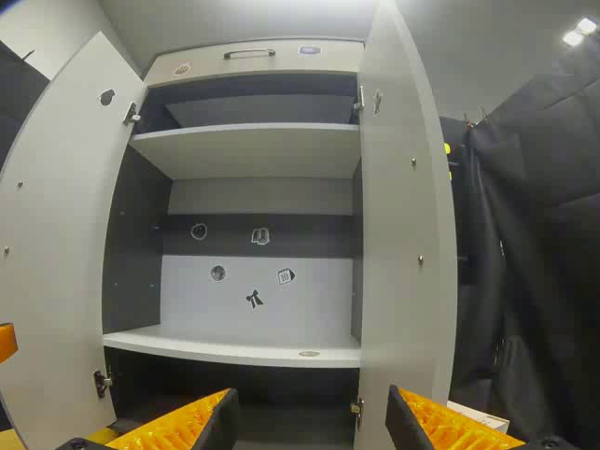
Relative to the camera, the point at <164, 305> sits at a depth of 69 cm.
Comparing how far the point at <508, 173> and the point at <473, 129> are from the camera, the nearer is the point at <508, 173>.
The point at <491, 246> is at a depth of 100 cm.
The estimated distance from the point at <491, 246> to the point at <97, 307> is 126 cm.
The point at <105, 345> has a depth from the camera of 41 cm.
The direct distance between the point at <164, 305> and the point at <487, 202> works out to 123 cm.
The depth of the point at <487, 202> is 106 cm.
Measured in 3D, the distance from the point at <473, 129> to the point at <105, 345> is 156 cm.
